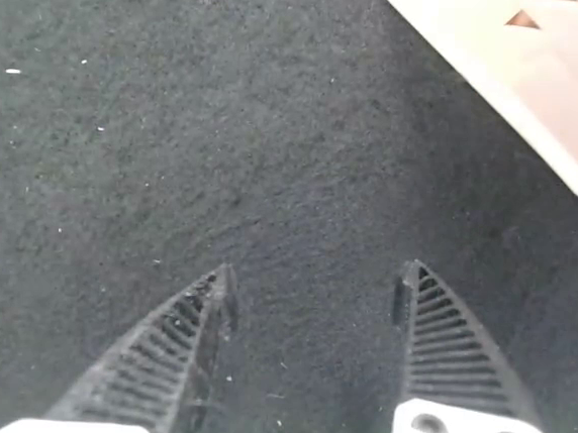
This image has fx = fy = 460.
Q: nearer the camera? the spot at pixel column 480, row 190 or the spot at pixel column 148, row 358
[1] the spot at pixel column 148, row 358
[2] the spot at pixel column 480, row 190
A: [1] the spot at pixel column 148, row 358
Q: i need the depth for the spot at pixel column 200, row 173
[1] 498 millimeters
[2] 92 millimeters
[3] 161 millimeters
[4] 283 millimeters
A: [3] 161 millimeters
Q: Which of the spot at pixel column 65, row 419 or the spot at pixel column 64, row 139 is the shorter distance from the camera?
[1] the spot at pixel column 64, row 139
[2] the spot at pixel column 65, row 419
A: [2] the spot at pixel column 65, row 419
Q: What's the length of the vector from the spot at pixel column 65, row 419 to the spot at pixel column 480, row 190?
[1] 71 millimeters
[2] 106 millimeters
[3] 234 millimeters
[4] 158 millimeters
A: [4] 158 millimeters
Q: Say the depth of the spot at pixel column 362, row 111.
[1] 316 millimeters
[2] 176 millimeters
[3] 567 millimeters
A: [2] 176 millimeters
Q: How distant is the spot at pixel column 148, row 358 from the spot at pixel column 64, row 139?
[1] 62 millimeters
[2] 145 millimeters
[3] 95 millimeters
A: [3] 95 millimeters
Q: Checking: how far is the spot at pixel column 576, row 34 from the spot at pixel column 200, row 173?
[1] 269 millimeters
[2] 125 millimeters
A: [2] 125 millimeters
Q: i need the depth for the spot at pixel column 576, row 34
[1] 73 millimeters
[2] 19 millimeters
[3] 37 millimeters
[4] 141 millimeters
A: [4] 141 millimeters
